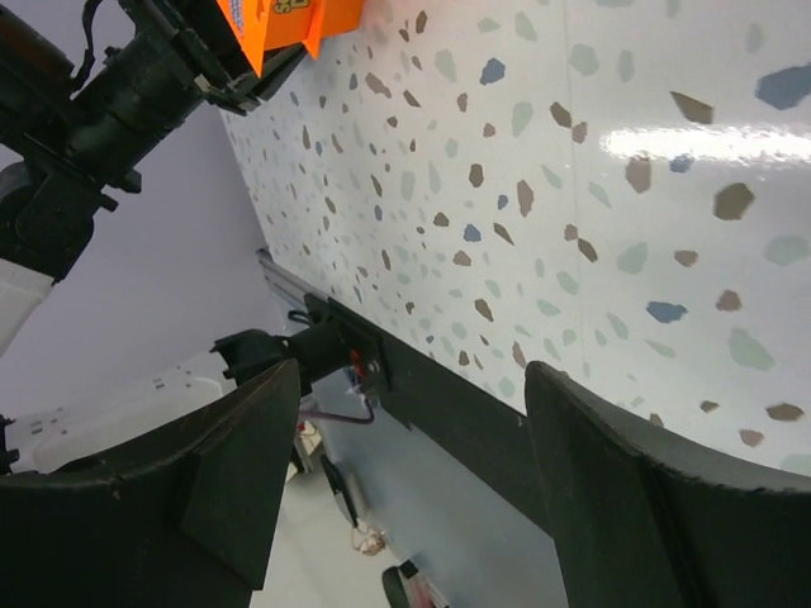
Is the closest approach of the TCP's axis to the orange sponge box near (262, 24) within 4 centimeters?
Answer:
No
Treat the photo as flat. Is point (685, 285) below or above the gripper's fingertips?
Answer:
Above
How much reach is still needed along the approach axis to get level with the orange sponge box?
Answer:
Approximately 22.8 centimeters
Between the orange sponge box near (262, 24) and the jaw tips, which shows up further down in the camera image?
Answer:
The jaw tips
